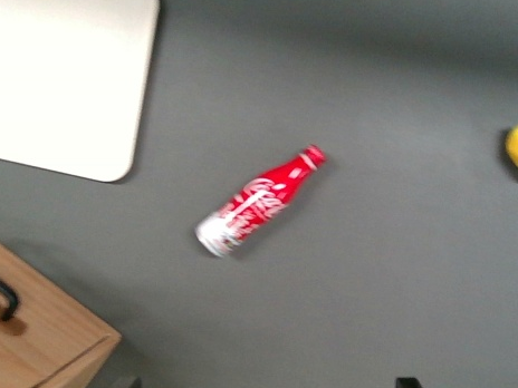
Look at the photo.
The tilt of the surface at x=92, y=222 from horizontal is 0 deg.
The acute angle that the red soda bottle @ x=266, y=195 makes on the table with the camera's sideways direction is 40 deg.
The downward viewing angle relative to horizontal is 85 deg.
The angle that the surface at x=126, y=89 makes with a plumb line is 90 deg.
